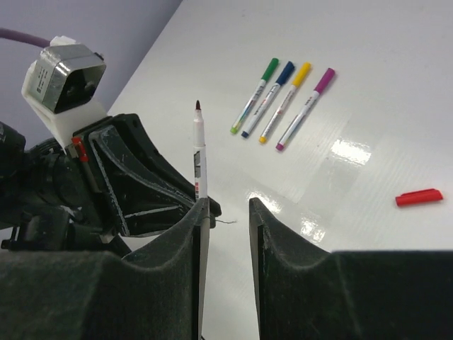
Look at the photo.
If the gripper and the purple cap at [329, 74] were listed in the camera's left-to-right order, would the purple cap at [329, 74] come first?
no

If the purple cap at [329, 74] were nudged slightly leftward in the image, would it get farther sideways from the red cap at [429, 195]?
yes

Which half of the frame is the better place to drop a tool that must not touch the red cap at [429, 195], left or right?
left

